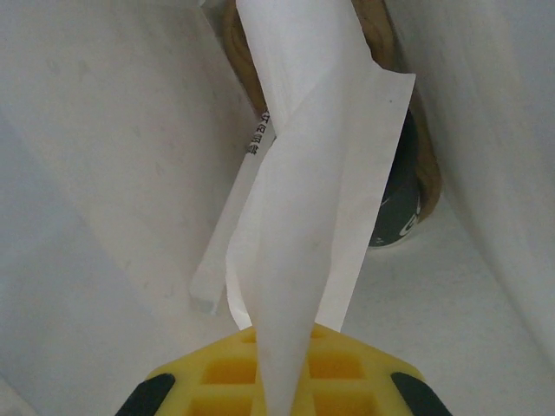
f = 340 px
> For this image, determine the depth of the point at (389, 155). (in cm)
About 13.3 cm from the camera.
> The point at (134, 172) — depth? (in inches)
Its depth is about 5.2 in.
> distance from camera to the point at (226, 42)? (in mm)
Maybe 243 mm.
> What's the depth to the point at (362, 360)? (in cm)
The depth is 6.8 cm.
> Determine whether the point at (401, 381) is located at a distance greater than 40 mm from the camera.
yes
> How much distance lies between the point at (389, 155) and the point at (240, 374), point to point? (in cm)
Roughly 9.8 cm in a straight line.
